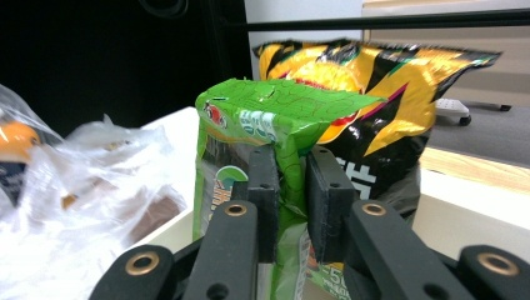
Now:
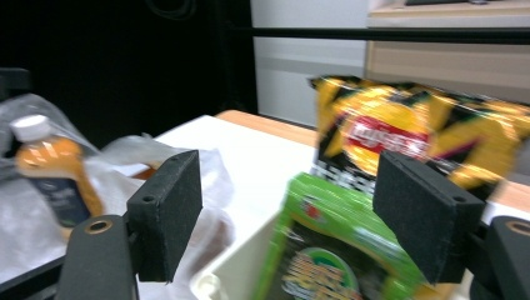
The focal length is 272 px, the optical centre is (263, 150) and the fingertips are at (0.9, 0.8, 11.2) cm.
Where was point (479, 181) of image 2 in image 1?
[403, 136]
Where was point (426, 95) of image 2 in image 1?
[356, 50]
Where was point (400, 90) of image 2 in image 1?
[333, 48]
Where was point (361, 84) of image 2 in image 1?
[301, 48]
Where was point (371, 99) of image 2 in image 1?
[305, 61]
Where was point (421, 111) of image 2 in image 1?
[350, 67]
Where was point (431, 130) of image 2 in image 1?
[360, 86]
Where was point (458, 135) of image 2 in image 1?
[384, 89]
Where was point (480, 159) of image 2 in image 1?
[405, 112]
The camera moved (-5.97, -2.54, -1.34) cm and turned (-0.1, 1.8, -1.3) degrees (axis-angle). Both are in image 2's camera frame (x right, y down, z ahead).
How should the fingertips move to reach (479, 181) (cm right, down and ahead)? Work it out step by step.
In image 1: (403, 136)
Lens distortion: small
Corrected for the turn = (403, 136) rotated by (0.1, -1.8, 1.3) degrees = (393, 139)
Disparity in x = 393 - 479 = -86 px
Pixels from centre = 393 - 263 = 130 px
Depth = (focal length * move right - pixels from centre * move ahead) / disparity = (272 * (-5.97) - 130 * (-1.34)) / (-86) = (-1623.84 - (-174.2)) / (-86) = -1449.64 / (-86) = 16.9 cm
Right of the camera = (x - centre x) * depth / focal length = (479 - 263) * 16.9 / 272 = 13.4 cm
Down from the camera = (y - centre y) * depth / focal length = (181 - 150) * 16.9 / 272 = 1.9 cm
Offset = (right, down, depth) - fingertips = (13.4, 1.9, 16.9) - (0.9, 0.8, 11.2) = (12.5, 1.1, 5.7) cm
Would the fingertips close on that exact spot? no
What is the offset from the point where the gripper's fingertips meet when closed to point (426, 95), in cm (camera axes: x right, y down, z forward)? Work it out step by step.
In image 1: (356, 50)
Lens distortion: small
Corrected for the turn = (356, 50) rotated by (0.1, -1.8, 1.3) degrees = (349, 53)
Disparity in x = 349 - 426 = -77 px
Pixels from centre = 349 - 263 = 86 px
Depth = (focal length * move right - pixels from centre * move ahead) / disparity = (272 * (-5.97) - 86 * (-1.34)) / (-77) = (-1623.84 - (-115.24)) / (-77) = -1508.6 / (-77) = 19.6 cm
Right of the camera = (x - centre x) * depth / focal length = (426 - 263) * 19.6 / 272 = 11.7 cm
Down from the camera = (y - centre y) * depth / focal length = (95 - 150) * 19.6 / 272 = -4.0 cm
Offset = (right, down, depth) - fingertips = (11.7, -4.0, 19.6) - (0.9, 0.8, 11.2) = (10.8, -4.8, 8.4) cm
Would the fingertips close on that exact spot? no
